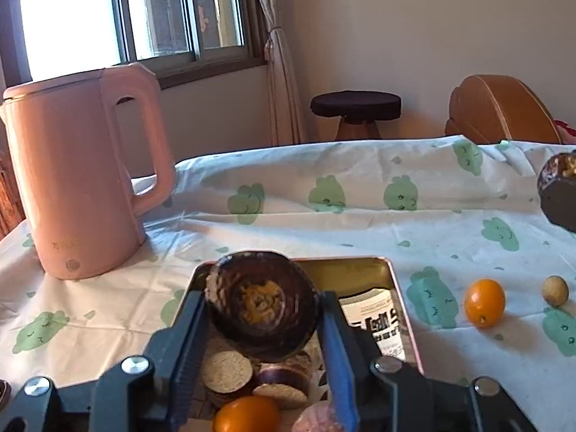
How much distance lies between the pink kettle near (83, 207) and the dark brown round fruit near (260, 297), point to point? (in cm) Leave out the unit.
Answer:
27.8
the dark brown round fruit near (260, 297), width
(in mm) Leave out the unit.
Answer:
41
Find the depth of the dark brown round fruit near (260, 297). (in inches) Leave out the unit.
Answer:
4.3
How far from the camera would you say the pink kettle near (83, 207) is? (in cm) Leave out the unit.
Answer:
31.3
